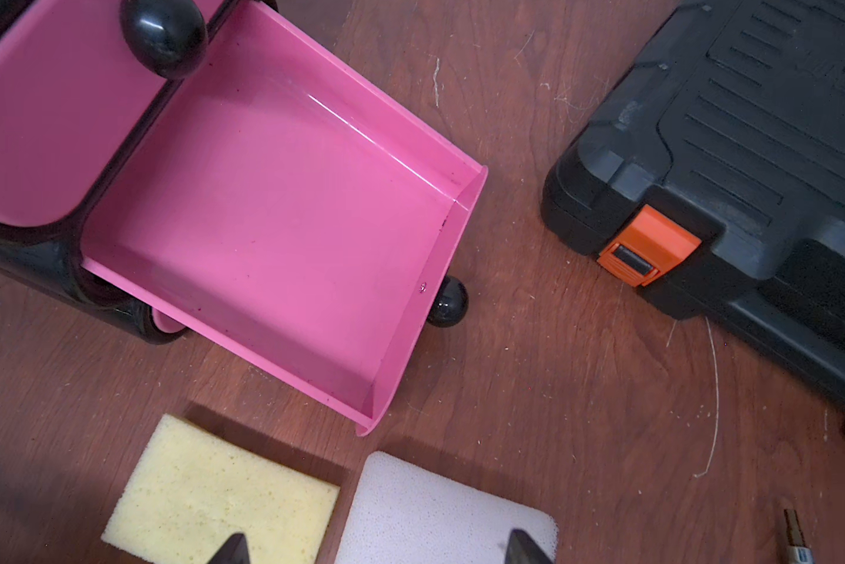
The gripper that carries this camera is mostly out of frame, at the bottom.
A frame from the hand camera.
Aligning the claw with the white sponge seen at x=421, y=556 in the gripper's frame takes 2 cm to the right and 11 cm down.
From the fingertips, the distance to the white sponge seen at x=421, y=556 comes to 14 cm.
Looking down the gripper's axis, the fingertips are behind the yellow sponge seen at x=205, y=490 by 10 cm.
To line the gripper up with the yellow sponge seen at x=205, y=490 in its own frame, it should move 10 cm to the left and 9 cm down.
